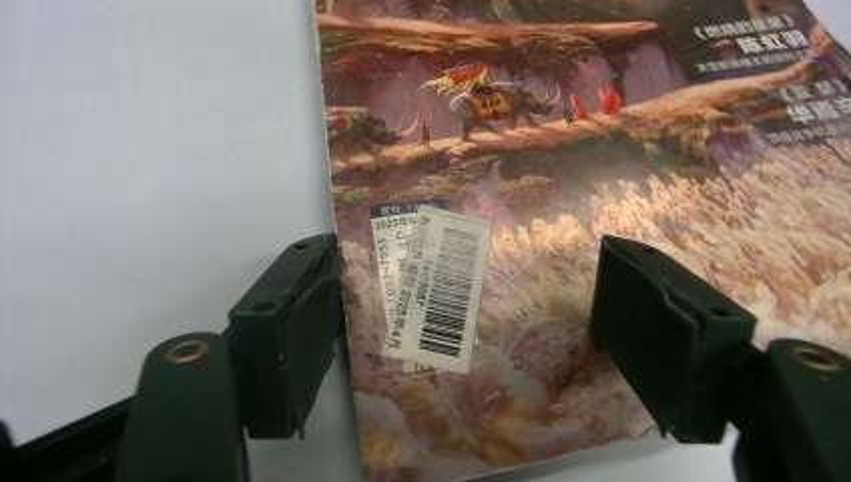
> how long the barcode label @ (x=442, y=292) is (centimetres)? No need to be exact.
4
> How far away does the barcode label @ (x=442, y=292) sit from the point where this was shot (centimetres)? No need to be exact.
10
> Tell me if the barcode label @ (x=442, y=292) would slide into a 3 centimeters opening without touching the sides.
Yes.
